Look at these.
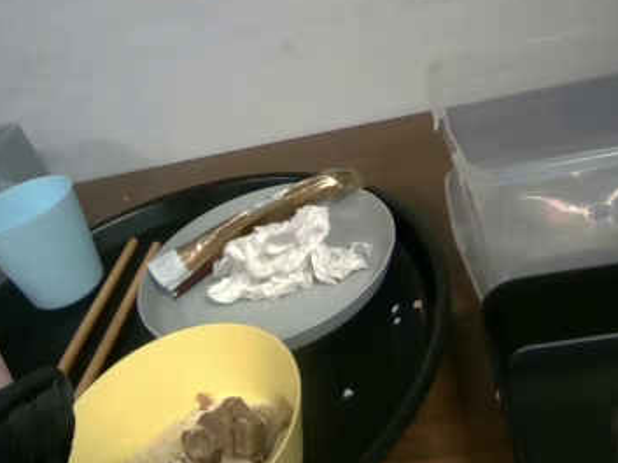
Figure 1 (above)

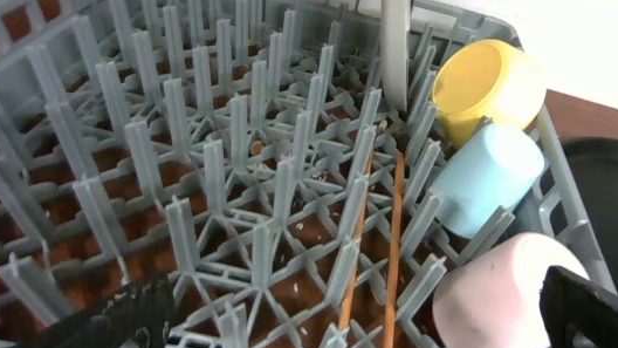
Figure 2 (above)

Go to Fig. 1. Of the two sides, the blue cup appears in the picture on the left.
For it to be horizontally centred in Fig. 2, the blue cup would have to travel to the left.
